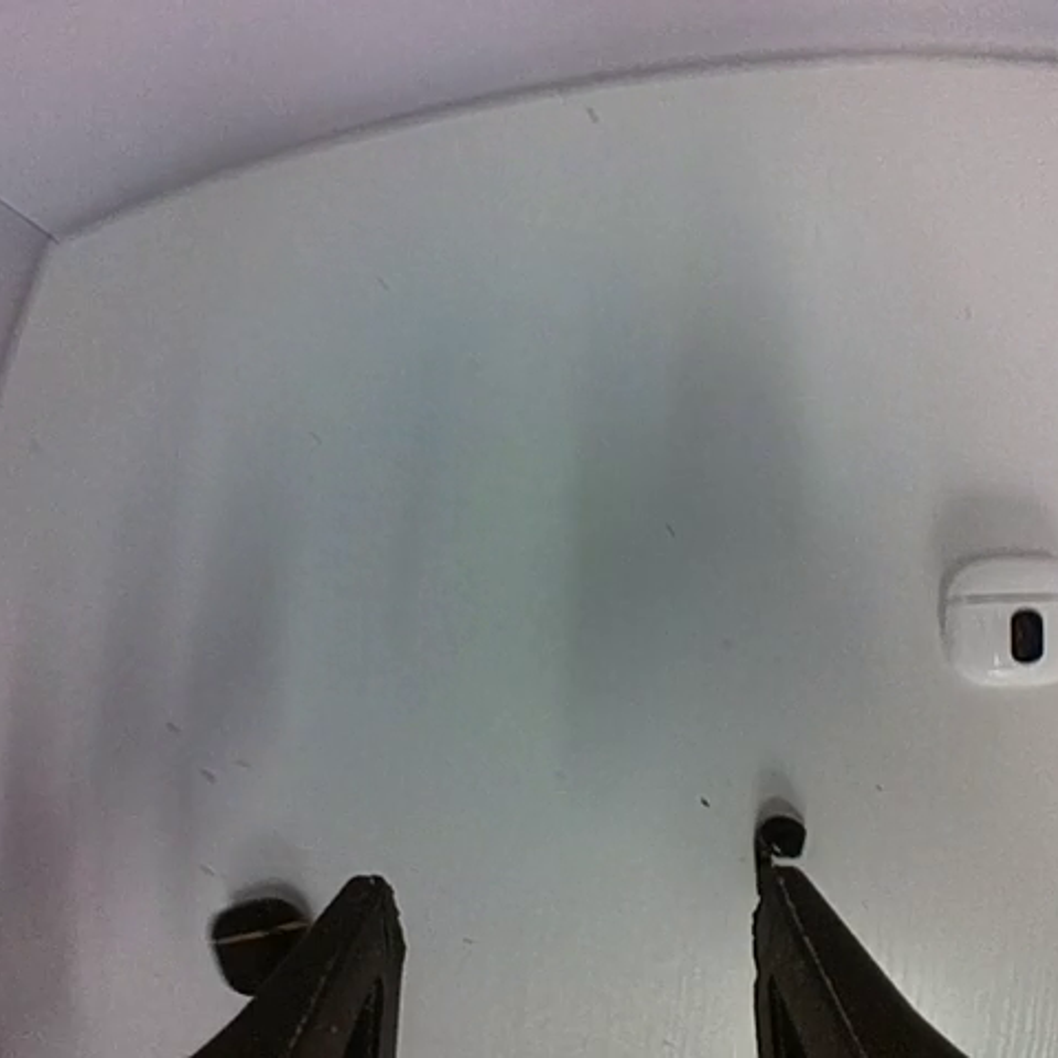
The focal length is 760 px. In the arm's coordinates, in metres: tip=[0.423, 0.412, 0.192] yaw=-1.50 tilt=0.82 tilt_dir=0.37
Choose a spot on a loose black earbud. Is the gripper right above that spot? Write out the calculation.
Loose black earbud: pixel (776, 834)
Going straight down, the gripper lands at: (730, 817)
Offset right in the image ≈ 0.017 m
Offset up in the image ≈ -0.007 m
Image right, in the arm's axes = (cos(yaw), sin(yaw)) = (cos(-1.50), sin(-1.50)) = (0.071, -0.997)
Image up, in the arm's axes = (-sin(yaw), cos(yaw)) = (0.997, 0.071)
Move = offset right × image right + offset up × image up = 0.017 × (0.071, -0.997) + (-0.007) × (0.997, 0.071) = (-0.006, -0.017) m
New position = tip + move = (0.423, 0.412) + (-0.006, -0.017) = (0.417, 0.395) m
Distance to move = √((-0.006)² + (-0.017)²) = 0.018 m
Lined up (within 0.02 m)? 0.018 < 0.02, so yes
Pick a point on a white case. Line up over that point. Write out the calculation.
White case: pixel (1012, 620)
Going straight down, the gripper lands at: (730, 817)
Offset right in the image ≈ 0.105 m
Offset up in the image ≈ 0.060 m
Image right, in the arm's axes = (cos(yaw), sin(yaw)) = (cos(-1.50), sin(-1.50)) = (0.071, -0.997)
Image up, in the arm's axes = (-sin(yaw), cos(yaw)) = (0.997, 0.071)
Move = offset right × image right + offset up × image up = 0.105 × (0.071, -0.997) + 0.060 × (0.997, 0.071) = (0.067, -0.100) m
New position = tip + move = (0.423, 0.412) + (0.067, -0.100) = (0.490, 0.312) m
Distance to move = √(0.067² + (-0.100)²) = 0.120 m
Lined up before moving (within 0.02 m)? 0.120 ≥ 0.02, so no
